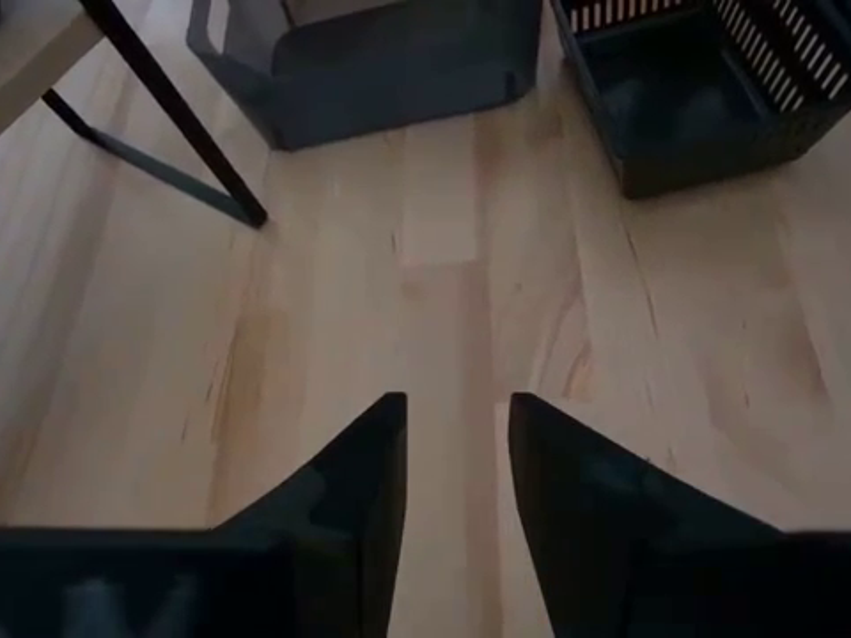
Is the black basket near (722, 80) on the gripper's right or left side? Going by the photo, right.
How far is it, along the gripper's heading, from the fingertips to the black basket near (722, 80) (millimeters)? 252mm along the approach axis.
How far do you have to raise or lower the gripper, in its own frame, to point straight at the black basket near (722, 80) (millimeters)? Move 75mm up.
